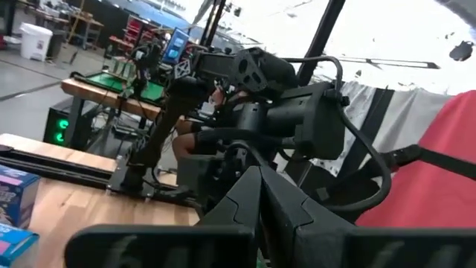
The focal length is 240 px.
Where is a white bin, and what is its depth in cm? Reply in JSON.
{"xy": [35, 41], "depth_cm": 427.4}
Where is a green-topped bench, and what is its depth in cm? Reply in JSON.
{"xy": [152, 91], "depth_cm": 193.2}
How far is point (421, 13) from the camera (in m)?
3.313
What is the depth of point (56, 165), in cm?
67.7
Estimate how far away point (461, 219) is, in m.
1.640
